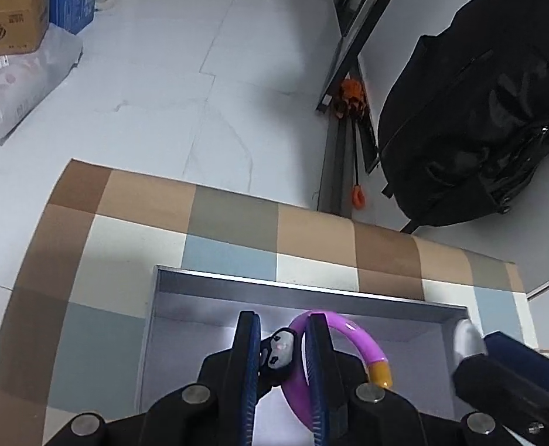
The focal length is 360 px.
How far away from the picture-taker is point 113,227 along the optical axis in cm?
21.5

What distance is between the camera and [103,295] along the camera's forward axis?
0.622 ft

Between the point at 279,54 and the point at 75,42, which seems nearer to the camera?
the point at 75,42

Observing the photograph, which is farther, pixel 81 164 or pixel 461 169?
pixel 461 169

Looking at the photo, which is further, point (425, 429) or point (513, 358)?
point (513, 358)

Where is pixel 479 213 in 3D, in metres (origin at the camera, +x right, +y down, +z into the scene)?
(0.282, -0.016, 0.441)

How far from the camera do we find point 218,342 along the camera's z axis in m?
0.196

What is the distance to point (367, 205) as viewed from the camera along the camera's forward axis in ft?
2.977

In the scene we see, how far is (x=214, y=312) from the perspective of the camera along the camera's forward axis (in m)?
0.186

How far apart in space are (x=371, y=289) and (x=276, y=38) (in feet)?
4.276

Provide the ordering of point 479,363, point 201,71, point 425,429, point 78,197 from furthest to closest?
1. point 201,71
2. point 78,197
3. point 479,363
4. point 425,429

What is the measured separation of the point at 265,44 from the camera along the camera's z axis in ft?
4.062

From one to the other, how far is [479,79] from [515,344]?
35.9 cm

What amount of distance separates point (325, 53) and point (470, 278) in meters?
1.298

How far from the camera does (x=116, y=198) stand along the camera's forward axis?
8.96 inches

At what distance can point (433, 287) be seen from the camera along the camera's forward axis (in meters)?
0.276

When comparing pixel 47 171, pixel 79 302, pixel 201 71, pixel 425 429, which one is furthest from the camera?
pixel 201 71

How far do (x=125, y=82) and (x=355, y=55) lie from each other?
2.085 ft

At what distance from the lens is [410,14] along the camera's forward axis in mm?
888

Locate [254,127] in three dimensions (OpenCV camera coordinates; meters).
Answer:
(-0.054, -0.258, 0.953)

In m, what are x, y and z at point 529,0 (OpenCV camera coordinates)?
(0.308, -0.276, 0.295)

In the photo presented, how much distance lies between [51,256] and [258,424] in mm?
156

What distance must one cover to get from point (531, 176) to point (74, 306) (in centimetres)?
52.9
